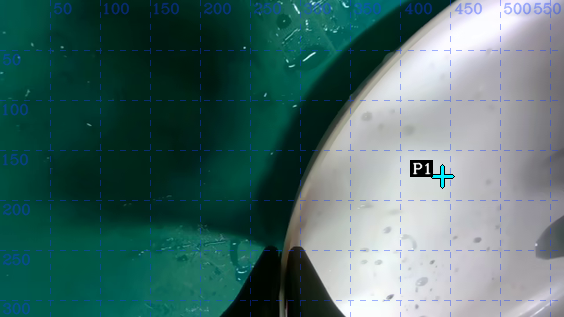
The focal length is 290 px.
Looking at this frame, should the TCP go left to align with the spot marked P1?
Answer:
no
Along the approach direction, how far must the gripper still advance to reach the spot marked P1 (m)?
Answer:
0.025 meters
